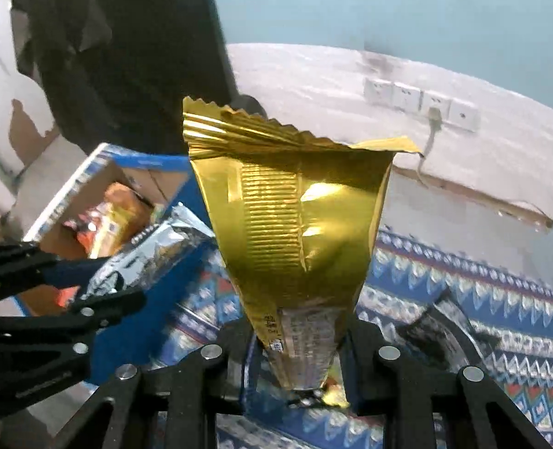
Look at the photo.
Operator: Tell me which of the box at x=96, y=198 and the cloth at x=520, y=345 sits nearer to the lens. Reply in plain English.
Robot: The cloth, it seems.
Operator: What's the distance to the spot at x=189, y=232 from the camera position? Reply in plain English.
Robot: Its depth is about 7.7 inches.
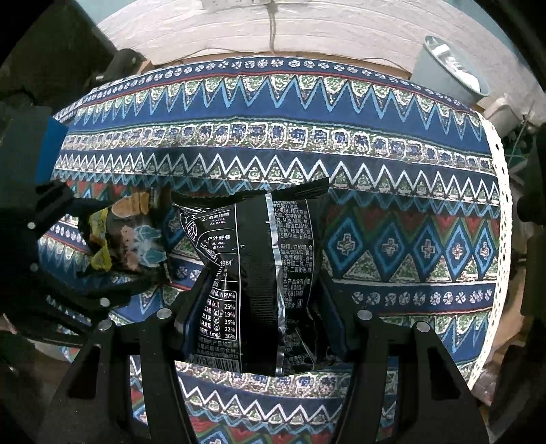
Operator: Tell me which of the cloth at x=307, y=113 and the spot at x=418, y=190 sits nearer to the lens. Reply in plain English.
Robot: The spot at x=418, y=190, it seems.
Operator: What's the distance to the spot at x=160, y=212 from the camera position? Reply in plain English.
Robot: Its depth is about 7.0 inches.
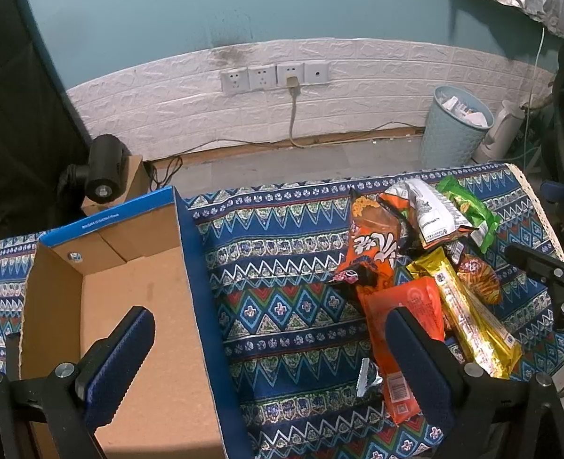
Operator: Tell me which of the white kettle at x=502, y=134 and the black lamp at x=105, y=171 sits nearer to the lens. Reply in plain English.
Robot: The black lamp, it seems.
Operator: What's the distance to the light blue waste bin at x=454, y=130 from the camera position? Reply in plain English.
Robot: Its depth is about 30.5 inches.
